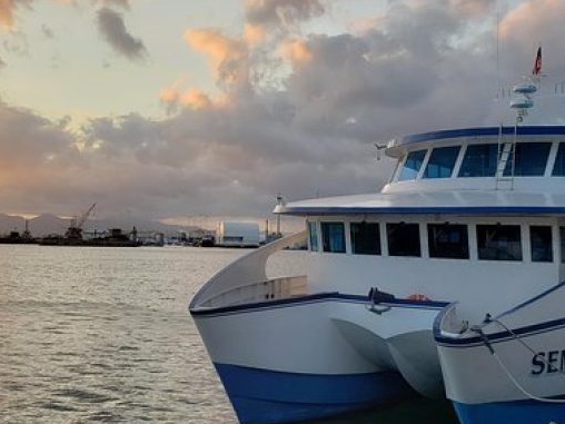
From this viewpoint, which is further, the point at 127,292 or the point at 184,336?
the point at 127,292

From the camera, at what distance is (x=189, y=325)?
34789 millimetres

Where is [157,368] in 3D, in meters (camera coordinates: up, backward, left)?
(-5.23, -22.99, 4.17)

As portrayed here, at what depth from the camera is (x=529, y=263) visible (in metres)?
13.4

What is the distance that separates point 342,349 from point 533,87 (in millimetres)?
8217

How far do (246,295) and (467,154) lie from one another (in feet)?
20.7

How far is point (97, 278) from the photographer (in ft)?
238

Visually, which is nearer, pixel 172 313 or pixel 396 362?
pixel 396 362

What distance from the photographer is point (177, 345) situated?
91.7ft

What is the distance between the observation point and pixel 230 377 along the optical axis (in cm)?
1399

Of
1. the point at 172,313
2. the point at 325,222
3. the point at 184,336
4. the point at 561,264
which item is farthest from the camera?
the point at 172,313

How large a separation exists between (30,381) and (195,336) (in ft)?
36.0

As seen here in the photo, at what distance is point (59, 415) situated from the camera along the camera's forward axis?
16562mm

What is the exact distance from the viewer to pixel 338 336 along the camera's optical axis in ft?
46.8

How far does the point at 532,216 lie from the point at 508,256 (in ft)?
3.27

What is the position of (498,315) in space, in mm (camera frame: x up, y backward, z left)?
(-1796, -12115, -3755)

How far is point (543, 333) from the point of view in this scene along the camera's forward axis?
11609 mm

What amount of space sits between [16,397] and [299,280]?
8.16 meters

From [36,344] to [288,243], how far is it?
14424 millimetres

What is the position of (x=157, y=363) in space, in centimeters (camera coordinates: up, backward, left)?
(-527, -2402, 436)

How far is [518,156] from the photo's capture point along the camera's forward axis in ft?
53.1

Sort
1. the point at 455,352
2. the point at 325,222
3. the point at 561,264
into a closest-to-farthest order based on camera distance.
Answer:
the point at 455,352 < the point at 561,264 < the point at 325,222
